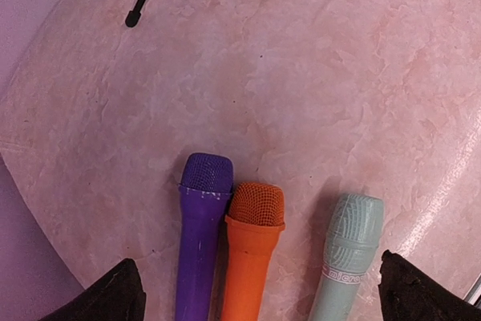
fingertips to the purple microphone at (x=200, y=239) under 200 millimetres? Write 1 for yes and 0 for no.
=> 1
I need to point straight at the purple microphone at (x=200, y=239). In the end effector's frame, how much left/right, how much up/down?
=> 48 millimetres to the left, 88 millimetres down.
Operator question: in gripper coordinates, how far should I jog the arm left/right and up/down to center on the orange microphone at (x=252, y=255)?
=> 4 millimetres to the left, 89 millimetres down.
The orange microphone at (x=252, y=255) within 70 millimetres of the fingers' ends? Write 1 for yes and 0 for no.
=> 0
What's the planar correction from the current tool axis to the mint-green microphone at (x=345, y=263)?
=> 67 millimetres to the right, 88 millimetres down.
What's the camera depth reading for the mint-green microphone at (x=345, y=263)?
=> 197 millimetres.
